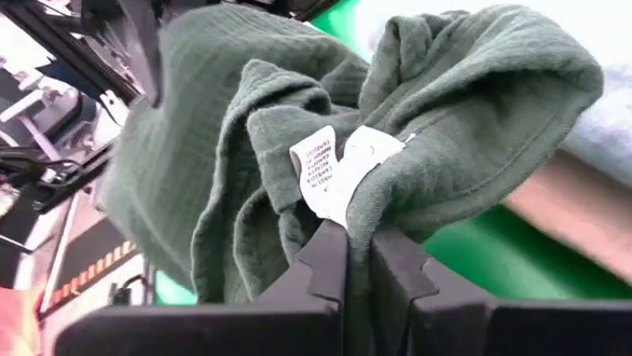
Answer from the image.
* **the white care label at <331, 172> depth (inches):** 4
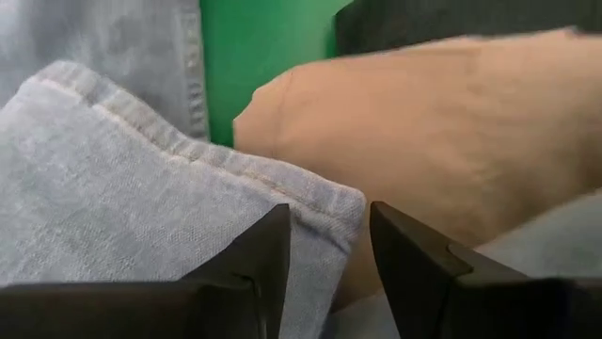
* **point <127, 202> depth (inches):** 5
